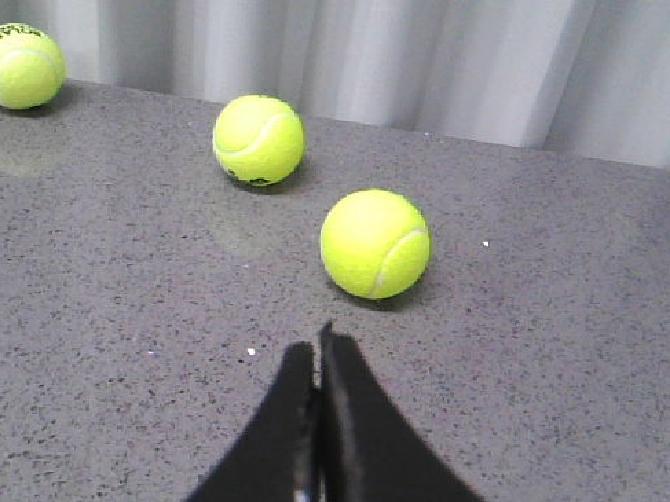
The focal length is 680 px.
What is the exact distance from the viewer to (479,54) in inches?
23.99

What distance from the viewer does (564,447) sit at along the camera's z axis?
360 mm

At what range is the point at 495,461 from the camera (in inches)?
13.60

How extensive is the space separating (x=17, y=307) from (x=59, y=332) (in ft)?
0.104

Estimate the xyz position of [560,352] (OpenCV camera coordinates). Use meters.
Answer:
(0.134, 0.060, 0.416)

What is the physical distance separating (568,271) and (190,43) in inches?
14.67

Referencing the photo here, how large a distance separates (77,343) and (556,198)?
394 millimetres

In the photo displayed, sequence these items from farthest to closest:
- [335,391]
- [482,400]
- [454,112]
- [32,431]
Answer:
[454,112]
[482,400]
[32,431]
[335,391]

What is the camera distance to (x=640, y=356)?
1.397 feet

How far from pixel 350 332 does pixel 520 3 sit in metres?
0.347

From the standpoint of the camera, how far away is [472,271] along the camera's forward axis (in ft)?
1.535

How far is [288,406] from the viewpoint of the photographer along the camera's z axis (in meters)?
0.091

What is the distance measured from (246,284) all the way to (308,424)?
334 mm

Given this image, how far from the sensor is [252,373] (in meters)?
0.362

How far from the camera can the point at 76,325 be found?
36.8cm

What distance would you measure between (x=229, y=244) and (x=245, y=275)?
33 millimetres

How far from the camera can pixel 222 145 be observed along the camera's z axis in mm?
479

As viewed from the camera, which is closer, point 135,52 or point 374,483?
point 374,483

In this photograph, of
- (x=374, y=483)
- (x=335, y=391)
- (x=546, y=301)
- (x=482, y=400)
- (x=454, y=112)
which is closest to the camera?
(x=374, y=483)

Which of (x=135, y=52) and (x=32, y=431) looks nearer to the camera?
(x=32, y=431)

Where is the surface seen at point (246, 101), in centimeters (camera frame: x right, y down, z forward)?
(-6.3, -10.8, 47.9)

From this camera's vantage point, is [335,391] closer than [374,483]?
No

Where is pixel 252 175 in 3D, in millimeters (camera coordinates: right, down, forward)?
(-59, -54, 483)
